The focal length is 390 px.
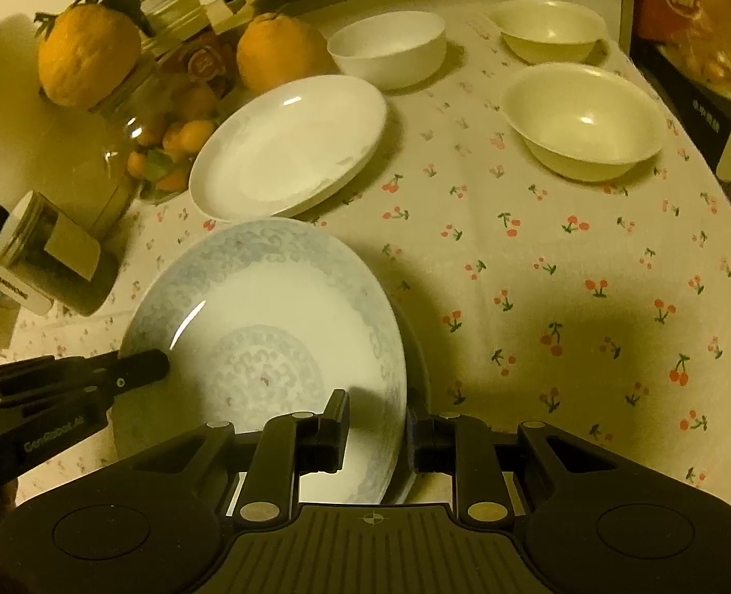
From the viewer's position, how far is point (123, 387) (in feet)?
0.544

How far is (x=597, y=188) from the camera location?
8.32 inches

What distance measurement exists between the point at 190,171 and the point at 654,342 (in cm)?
38.2

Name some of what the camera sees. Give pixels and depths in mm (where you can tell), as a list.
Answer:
- plain white plate (290, 146): 309 mm
- white bowl (388, 47)

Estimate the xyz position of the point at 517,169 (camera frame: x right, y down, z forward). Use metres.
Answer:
(0.101, -0.086, 0.236)

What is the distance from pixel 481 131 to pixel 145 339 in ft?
0.858

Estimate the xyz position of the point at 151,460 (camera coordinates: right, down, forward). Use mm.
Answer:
(-46, 35, 69)

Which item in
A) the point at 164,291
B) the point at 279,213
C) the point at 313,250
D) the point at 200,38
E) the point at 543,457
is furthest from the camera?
the point at 200,38

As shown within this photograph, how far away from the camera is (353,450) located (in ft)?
0.457

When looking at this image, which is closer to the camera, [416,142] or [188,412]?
[188,412]

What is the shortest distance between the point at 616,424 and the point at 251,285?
191 millimetres

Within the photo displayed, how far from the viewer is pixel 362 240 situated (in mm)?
243

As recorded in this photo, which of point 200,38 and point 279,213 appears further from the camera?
point 200,38

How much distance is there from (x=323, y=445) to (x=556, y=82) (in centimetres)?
27.6

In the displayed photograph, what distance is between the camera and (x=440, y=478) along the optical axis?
16.5cm

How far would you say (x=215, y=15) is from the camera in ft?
1.133

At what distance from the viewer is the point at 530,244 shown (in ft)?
0.684

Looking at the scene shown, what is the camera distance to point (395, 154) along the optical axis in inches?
10.76
